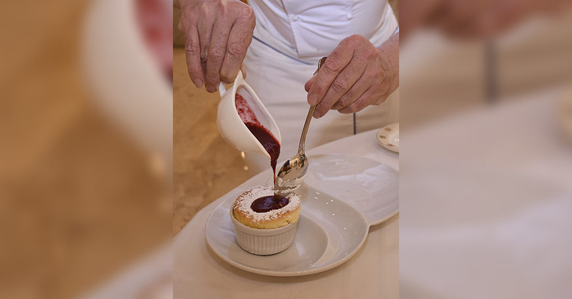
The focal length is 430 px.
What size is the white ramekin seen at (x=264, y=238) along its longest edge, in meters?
0.076 m

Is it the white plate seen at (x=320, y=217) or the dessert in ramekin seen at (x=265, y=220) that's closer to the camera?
the dessert in ramekin

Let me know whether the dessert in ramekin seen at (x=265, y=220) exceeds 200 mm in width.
no

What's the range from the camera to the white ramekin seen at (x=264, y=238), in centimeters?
55.5 cm

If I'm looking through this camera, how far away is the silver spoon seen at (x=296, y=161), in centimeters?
62.6 cm

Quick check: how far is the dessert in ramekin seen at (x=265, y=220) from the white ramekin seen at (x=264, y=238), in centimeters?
2.3 cm

